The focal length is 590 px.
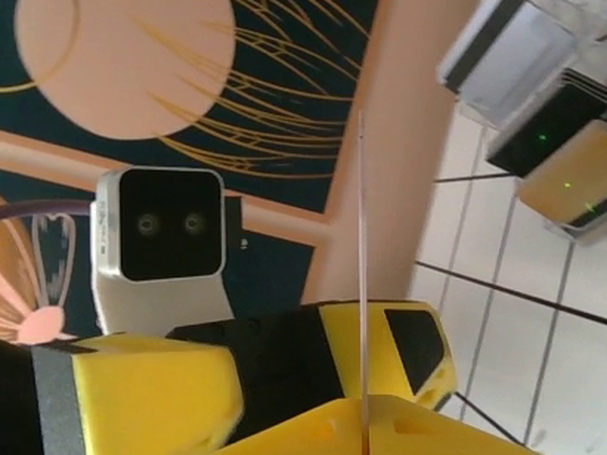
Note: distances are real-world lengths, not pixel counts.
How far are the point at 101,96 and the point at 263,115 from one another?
19.4 cm

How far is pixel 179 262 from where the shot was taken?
225mm

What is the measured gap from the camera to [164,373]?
13.5 centimetres

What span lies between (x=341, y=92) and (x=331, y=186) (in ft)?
0.40

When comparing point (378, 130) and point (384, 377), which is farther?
point (378, 130)

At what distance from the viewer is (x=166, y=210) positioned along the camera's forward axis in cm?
22.3

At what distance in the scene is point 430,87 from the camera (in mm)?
759

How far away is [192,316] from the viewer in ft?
0.74

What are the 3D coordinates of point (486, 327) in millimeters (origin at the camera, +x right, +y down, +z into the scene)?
(156, 85, 486)

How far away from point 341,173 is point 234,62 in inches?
7.62

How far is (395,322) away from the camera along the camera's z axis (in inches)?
7.41

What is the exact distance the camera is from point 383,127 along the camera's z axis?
0.76m

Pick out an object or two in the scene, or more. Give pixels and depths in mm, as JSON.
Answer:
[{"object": "loose cards", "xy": [554, 135], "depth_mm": 335}]

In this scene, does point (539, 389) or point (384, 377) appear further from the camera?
point (539, 389)

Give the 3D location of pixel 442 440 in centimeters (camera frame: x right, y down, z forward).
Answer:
(1.8, 2.7, 7.3)

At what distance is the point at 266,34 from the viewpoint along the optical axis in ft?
2.42

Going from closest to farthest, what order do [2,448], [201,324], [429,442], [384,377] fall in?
[429,442]
[384,377]
[201,324]
[2,448]

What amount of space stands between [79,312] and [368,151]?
1.310 ft
